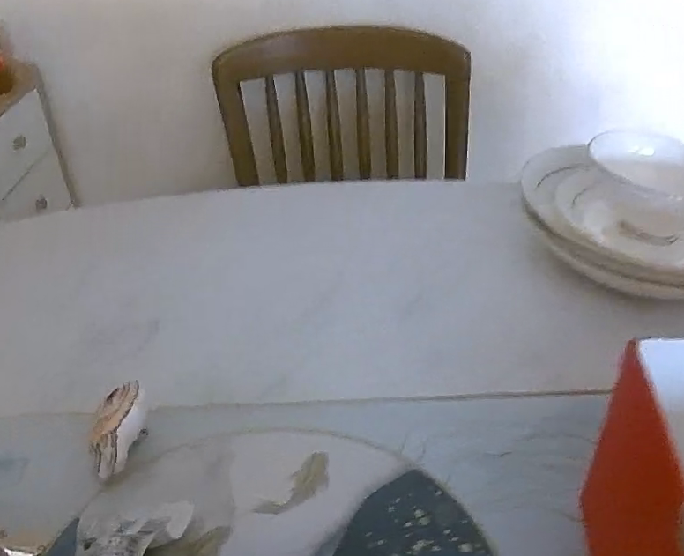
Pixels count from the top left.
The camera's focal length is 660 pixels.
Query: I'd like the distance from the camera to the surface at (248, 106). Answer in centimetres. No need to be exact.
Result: Around 112 cm.
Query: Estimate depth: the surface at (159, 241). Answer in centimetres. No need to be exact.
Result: Around 53 cm.
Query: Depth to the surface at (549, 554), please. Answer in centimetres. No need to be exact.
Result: Around 27 cm.
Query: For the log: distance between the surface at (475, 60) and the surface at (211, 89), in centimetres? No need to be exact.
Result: Around 47 cm.
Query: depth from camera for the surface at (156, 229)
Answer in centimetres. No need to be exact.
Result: Around 55 cm.
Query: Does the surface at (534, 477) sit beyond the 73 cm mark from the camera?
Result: No.
